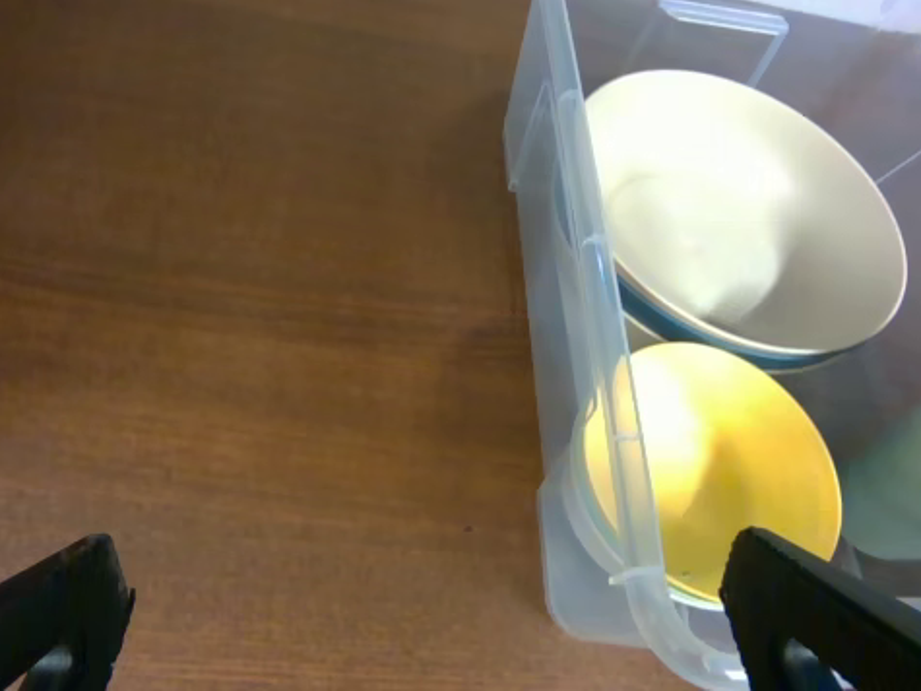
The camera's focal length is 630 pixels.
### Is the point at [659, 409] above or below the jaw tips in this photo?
above

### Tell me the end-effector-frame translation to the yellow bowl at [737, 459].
16.3 centimeters right, 13.0 centimeters down, 20.3 centimeters forward

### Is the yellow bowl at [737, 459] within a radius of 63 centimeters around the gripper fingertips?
yes

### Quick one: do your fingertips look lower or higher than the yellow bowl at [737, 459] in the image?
lower

